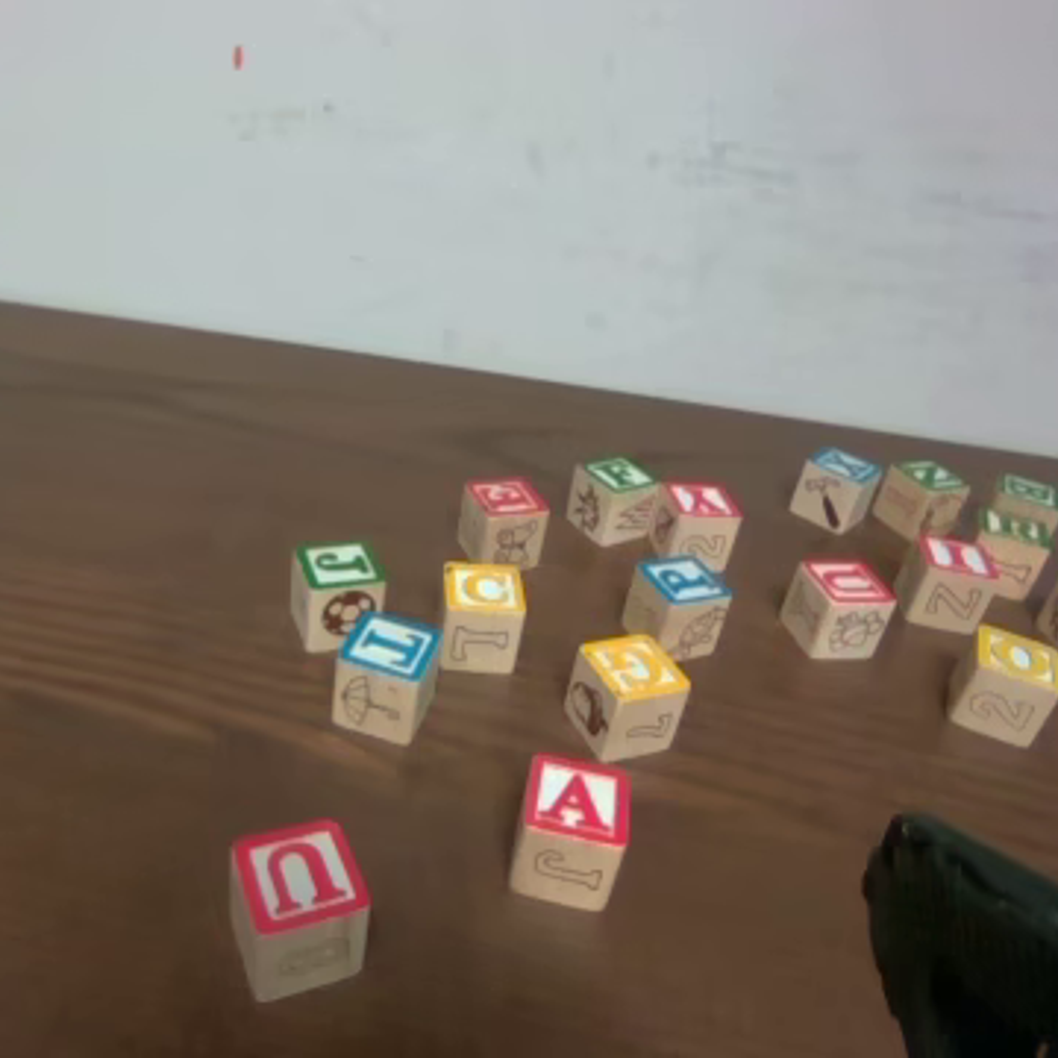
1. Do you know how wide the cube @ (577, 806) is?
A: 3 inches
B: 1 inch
B
